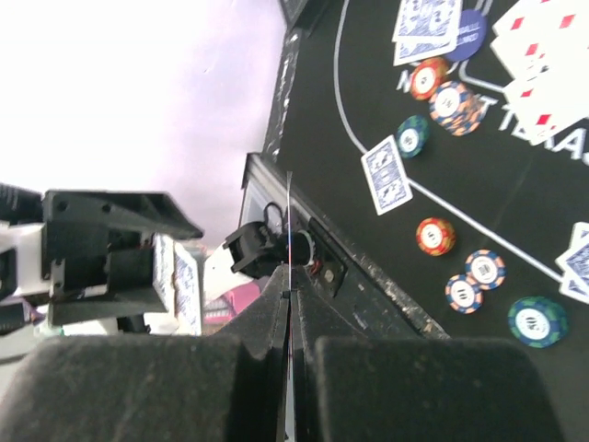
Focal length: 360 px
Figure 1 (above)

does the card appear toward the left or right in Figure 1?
right
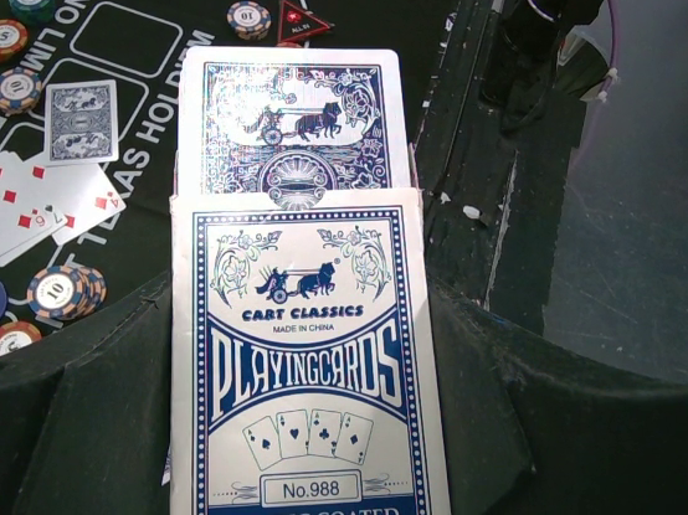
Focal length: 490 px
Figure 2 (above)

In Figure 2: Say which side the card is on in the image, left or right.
left
